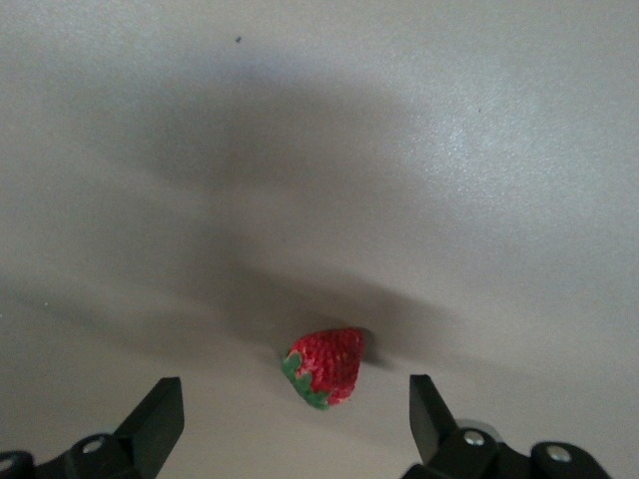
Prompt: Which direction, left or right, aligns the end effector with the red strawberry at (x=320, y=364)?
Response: Going by the photo, right.

